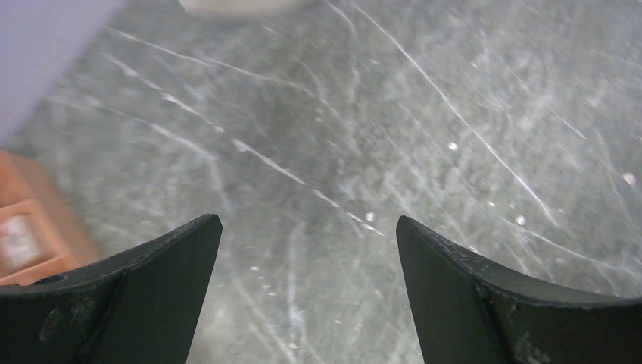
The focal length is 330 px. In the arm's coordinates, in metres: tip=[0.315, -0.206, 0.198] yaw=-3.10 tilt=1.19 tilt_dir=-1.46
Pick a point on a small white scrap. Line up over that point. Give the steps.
Small white scrap: pixel (629, 178)
Spot straight below the gripper: (345, 255)
Gap right in the picture ≈ 0.267 m
Gap up in the picture ≈ 0.069 m
Picture right, in the arm's axes = (cos(yaw), sin(yaw)) = (cos(-3.10), sin(-3.10)) = (-0.999, -0.042)
Picture up, in the arm's axes = (-sin(yaw), cos(yaw)) = (0.042, -0.999)
Move = gap right × picture right + gap up × picture up = 0.267 × (-0.999, -0.042) + 0.069 × (0.042, -0.999) = (-0.264, -0.080) m
Goal = tip + move = (0.315, -0.206) + (-0.264, -0.080) = (0.051, -0.286) m
Distance to move = √((-0.264)² + (-0.080)²) = 0.276 m
Lined up already (within 0.02 m)? 0.276 ≥ 0.02, so no
